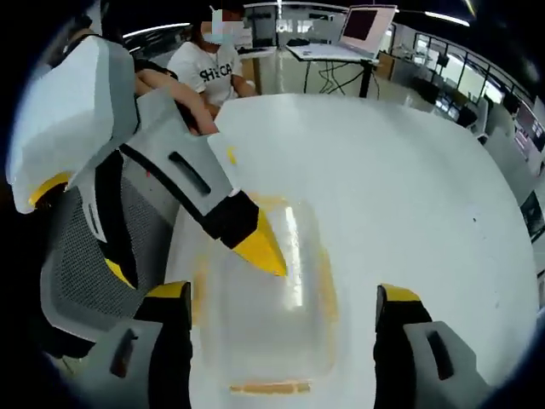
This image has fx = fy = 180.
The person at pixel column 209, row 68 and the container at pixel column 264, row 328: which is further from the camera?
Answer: The person.
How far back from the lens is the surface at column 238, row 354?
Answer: Somewhere near 6.0 in.
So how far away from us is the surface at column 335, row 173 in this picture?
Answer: Estimated at 11.5 in.
